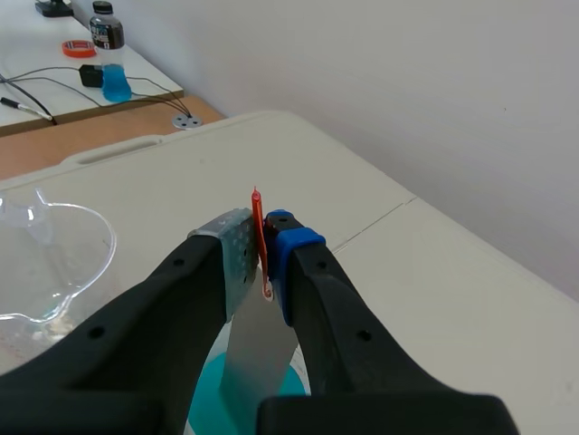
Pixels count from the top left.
After a 90-degree counterclockwise rotation of the image, is the bottle at pixel (107, 33) positioned below or above the teal liquid at pixel (210, 419)?
below
Measuring how far the teal liquid at pixel (210, 419) is from the blue liquid at pixel (115, 85), with the tape's end hooked on the blue liquid at pixel (115, 85), which way does the tape run across the photo: right or left?
right
If someone said the teal liquid at pixel (210, 419) is farther from the camera than the blue liquid at pixel (115, 85), would they be wrong or right?
wrong
If a horizontal line swept up the image from its bottom edge, which would it touch first, the bottle at pixel (107, 33) or the teal liquid at pixel (210, 419)?
the teal liquid
If the bottle at pixel (107, 33) and the teal liquid at pixel (210, 419) swapped places, would the bottle at pixel (107, 33) look bigger to the camera afterward?
yes
To reach the bottle at pixel (107, 33) from the image centre, should the gripper move away from or towards the image's left edge?
towards
